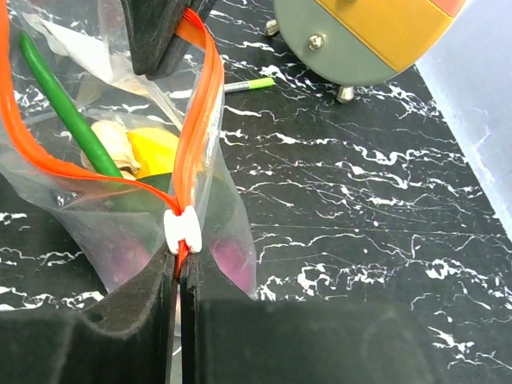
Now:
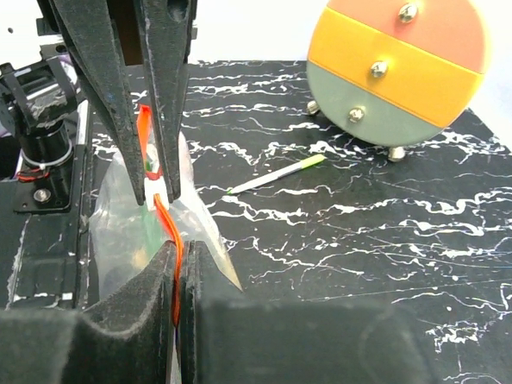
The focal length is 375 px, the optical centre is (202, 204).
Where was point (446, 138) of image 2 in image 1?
[392, 92]
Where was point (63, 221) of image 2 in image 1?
out of view
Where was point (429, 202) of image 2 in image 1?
[366, 149]
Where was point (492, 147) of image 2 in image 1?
[429, 109]
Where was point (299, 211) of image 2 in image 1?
[239, 132]
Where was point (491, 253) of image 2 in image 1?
[410, 206]
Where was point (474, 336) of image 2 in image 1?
[382, 279]
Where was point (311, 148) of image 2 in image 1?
[262, 71]
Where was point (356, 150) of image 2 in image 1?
[307, 83]
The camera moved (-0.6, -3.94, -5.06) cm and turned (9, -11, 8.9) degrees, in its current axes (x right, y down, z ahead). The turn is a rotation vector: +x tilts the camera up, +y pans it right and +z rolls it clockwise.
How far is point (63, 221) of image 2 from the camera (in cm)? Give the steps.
Match in image 1: out of view, so can't triangulate
Estimated depth ≈ 46.2 cm
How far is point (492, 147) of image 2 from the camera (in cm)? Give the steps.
Match in image 1: (429, 109)
Lens distortion: small
With the camera's turn undone = (429, 109) rotated by (-9, 11, -8.9) degrees = (514, 117)
Shift in y = 117 - 147 = -30 px
Pixels from centre = 117 - 204 = -87 px
Depth = (focal length × move down - pixels from centre × move ahead) / shift = (375 × (-3.94) - (-87) × (-5.06)) / (-30) = (-1477.5 - 440.22) / (-30) = -1917.72 / (-30) = 63.9 cm
